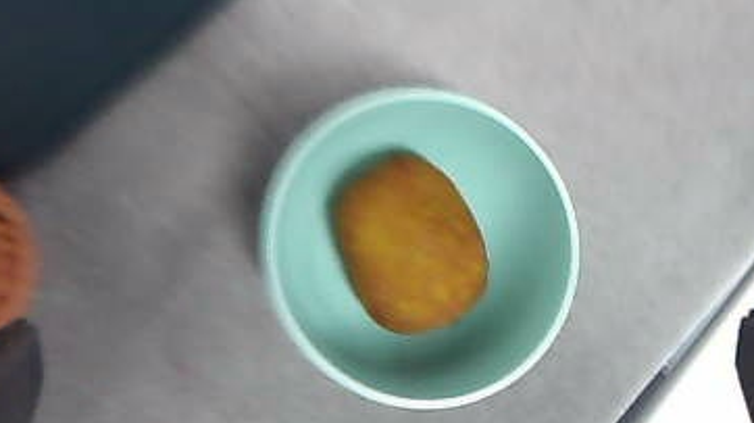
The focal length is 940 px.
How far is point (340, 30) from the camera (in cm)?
44.1
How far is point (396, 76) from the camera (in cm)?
43.8
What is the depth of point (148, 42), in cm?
42.7
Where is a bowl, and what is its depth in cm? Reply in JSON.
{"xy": [457, 363], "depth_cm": 37.2}
